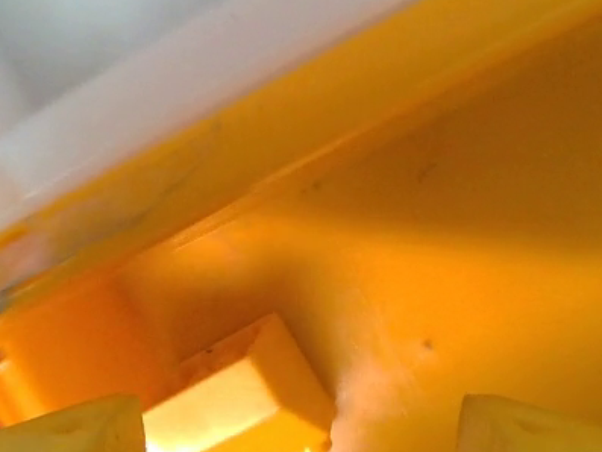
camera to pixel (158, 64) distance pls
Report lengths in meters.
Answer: 0.071
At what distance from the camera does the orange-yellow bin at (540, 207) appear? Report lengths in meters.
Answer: 0.139
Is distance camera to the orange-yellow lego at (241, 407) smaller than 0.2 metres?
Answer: yes
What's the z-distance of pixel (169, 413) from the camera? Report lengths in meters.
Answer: 0.124
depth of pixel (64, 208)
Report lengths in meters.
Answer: 0.074
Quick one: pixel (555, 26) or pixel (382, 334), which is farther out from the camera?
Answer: pixel (382, 334)
